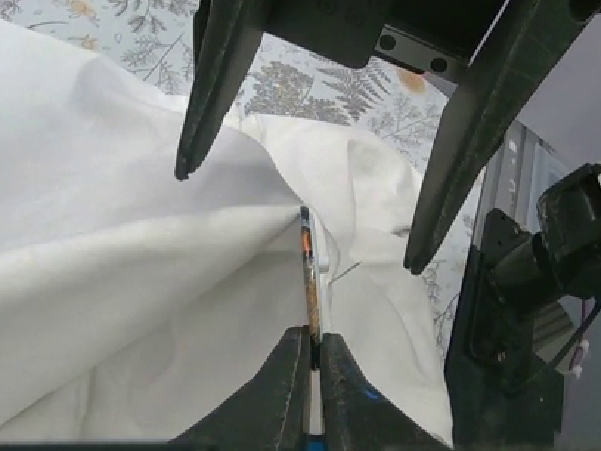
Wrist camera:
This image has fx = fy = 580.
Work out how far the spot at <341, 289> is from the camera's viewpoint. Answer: 0.45 metres
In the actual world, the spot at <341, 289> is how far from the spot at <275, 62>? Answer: 0.25 metres
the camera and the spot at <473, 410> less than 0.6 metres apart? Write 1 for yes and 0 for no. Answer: 1
